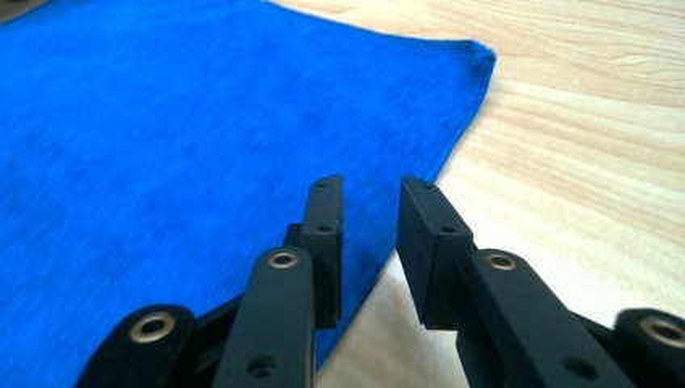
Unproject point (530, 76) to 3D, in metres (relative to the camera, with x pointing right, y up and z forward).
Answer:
(0.095, 0.059, 0.176)

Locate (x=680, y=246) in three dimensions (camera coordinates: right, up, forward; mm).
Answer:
(119, -18, 122)

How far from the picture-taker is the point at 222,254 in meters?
0.13

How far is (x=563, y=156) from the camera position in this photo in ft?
0.48

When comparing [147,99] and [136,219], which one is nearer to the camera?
[136,219]

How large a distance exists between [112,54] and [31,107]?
53mm

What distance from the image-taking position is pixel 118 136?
0.567 feet

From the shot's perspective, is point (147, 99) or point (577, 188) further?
point (147, 99)

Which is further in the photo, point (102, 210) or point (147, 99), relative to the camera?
point (147, 99)

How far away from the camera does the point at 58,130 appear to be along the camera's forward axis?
7.05 inches

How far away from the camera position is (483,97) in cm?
16.3

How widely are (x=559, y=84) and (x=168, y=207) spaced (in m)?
0.19

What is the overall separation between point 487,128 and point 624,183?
5.7 centimetres

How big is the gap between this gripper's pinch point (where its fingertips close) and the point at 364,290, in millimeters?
30

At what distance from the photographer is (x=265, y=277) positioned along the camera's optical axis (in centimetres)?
6.5

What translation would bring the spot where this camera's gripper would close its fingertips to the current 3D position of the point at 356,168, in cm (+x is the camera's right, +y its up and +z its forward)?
(-0.3, 1.7, 3.8)

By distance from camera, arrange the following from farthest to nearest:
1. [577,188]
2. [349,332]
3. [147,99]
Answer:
[147,99], [577,188], [349,332]

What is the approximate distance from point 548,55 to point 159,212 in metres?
0.21

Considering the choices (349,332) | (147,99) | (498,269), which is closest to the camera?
(498,269)

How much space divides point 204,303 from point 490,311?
0.274 ft

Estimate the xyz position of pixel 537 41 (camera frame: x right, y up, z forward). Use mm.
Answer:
(108, 84, 193)

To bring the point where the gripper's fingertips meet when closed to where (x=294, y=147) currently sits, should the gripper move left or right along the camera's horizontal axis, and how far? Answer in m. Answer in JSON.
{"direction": "left", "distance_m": 0.030}

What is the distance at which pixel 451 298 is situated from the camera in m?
0.07

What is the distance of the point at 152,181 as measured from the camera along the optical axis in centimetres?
15.5

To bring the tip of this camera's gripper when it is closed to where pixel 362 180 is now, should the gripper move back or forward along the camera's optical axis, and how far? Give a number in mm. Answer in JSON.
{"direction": "forward", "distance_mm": 34}

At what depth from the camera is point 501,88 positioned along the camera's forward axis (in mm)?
173

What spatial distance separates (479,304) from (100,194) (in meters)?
0.16
